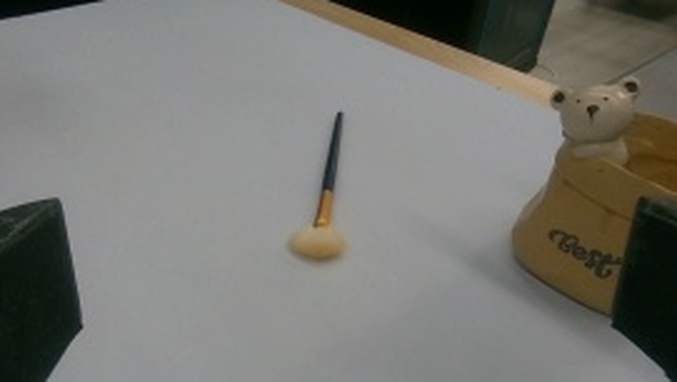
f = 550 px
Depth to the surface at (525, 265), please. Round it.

29 cm

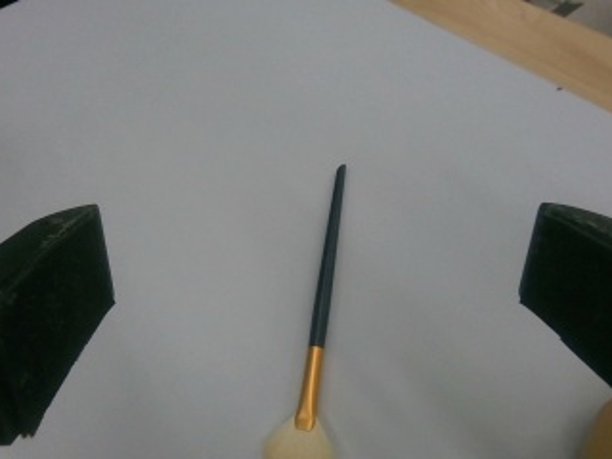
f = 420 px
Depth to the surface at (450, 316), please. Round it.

20 cm

